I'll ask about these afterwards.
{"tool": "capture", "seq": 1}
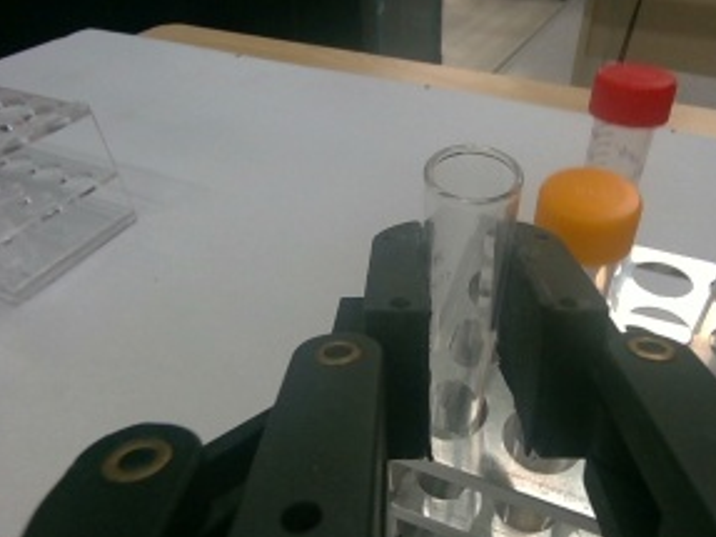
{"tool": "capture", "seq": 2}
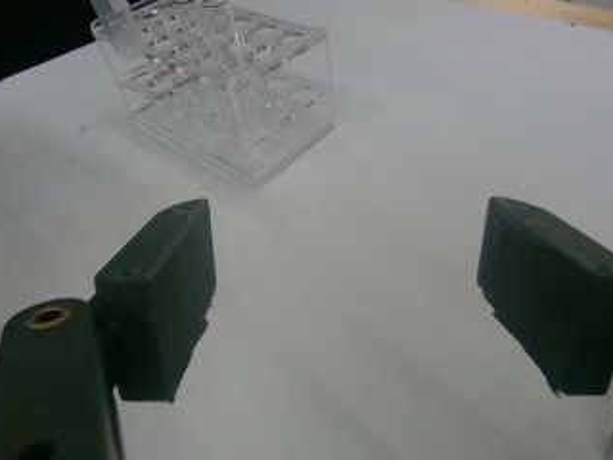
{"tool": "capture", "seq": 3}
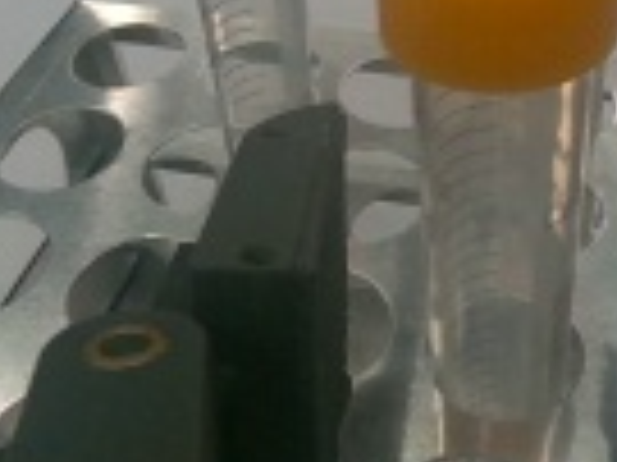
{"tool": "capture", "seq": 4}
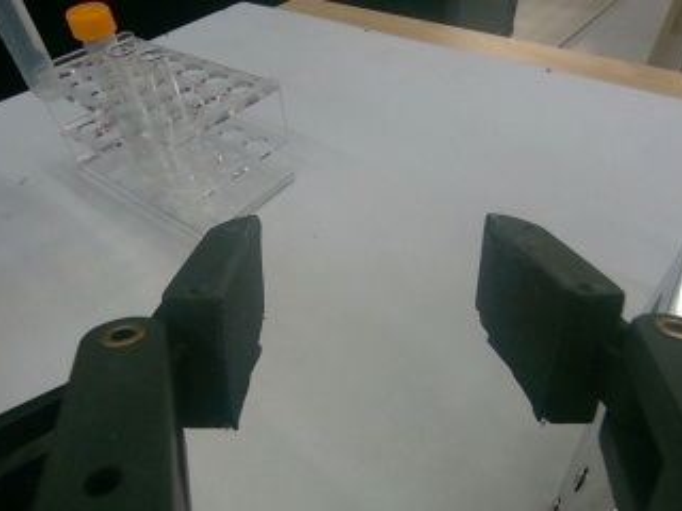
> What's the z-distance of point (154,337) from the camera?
Roughly 7 cm from the viewpoint.
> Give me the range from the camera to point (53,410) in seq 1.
Maybe 24 cm.
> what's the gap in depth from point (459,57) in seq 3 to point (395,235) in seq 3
Roughly 5 cm.
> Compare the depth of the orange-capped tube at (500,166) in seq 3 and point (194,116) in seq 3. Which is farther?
Probably point (194,116) in seq 3.
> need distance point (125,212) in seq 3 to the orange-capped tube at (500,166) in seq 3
My estimate is 7 cm.
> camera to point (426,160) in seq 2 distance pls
Looks like 27 cm.
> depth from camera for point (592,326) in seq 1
That's 7 cm.
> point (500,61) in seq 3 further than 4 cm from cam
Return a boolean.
true
